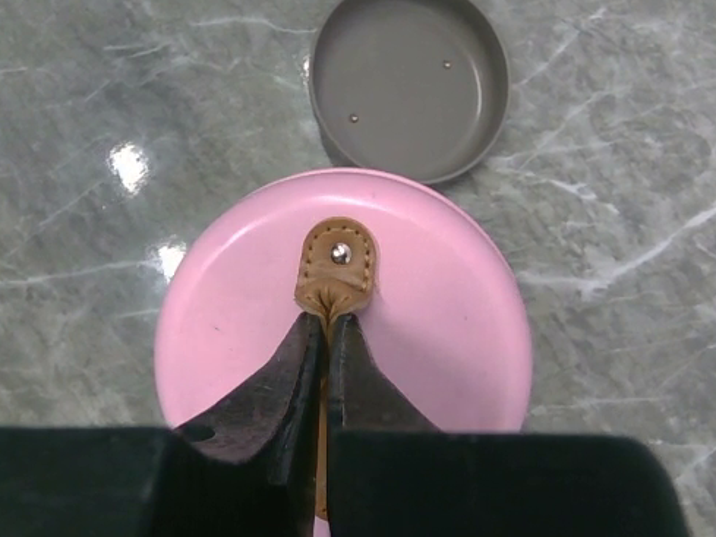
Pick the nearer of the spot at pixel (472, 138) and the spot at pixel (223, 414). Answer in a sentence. Between the spot at pixel (223, 414) and the spot at pixel (472, 138), the nearer to the camera turns out to be the spot at pixel (223, 414).
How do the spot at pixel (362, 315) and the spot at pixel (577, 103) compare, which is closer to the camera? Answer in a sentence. In the comparison between the spot at pixel (362, 315) and the spot at pixel (577, 103), the closer to the camera is the spot at pixel (362, 315).
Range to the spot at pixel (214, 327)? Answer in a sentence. The depth at the spot at pixel (214, 327) is 15.4cm.
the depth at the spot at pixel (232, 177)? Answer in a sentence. The spot at pixel (232, 177) has a depth from the camera of 33.6cm.
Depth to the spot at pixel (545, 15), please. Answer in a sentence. From the lens, the spot at pixel (545, 15) is about 33.1cm away.
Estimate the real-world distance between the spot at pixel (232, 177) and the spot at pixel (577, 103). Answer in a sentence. The segment joining the spot at pixel (232, 177) and the spot at pixel (577, 103) has a length of 20.5cm.
